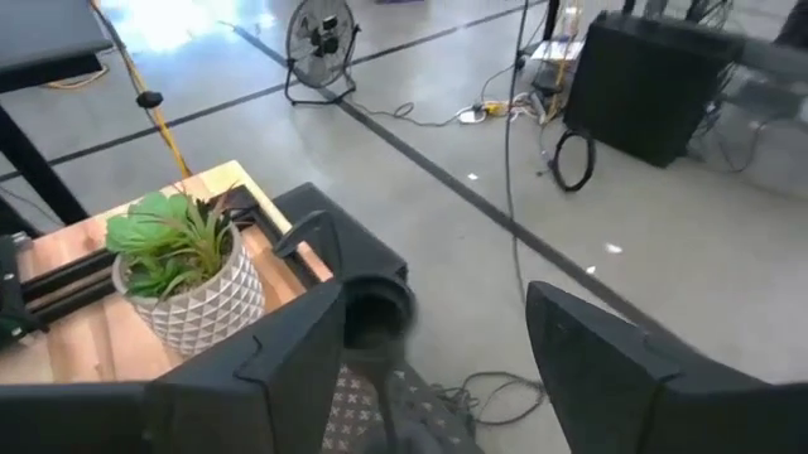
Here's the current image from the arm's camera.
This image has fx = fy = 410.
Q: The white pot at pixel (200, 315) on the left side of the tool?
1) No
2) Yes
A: 2
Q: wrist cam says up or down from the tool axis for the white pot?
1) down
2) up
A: 1
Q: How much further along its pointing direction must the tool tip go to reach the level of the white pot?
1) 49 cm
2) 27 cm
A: 2
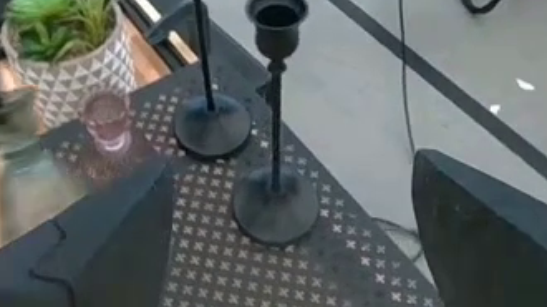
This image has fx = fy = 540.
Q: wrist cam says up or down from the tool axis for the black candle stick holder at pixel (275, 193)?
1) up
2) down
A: 2
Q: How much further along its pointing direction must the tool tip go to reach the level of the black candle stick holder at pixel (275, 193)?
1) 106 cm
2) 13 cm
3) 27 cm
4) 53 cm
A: 3
